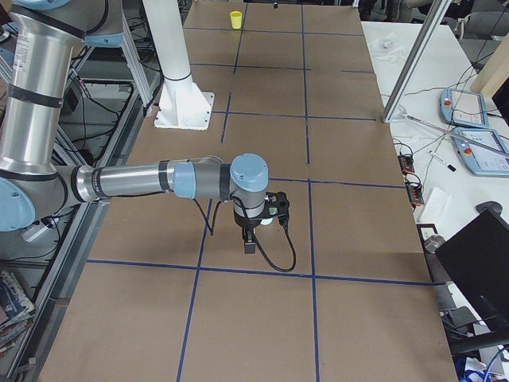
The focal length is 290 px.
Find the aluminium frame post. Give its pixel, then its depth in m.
(437, 13), 1.016 m
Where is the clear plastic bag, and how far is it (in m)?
(386, 48), 1.960 m
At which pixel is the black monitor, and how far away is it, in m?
(478, 257), 0.822 m
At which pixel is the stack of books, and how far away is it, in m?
(16, 308), 1.522 m
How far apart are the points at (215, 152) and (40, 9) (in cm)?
87.0
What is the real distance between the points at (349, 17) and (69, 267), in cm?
252.7
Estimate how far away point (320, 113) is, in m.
1.482
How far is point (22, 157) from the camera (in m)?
0.570
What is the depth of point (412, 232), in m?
1.105
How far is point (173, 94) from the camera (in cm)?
133.3
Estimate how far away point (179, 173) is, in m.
0.590
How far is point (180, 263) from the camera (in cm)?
103.4
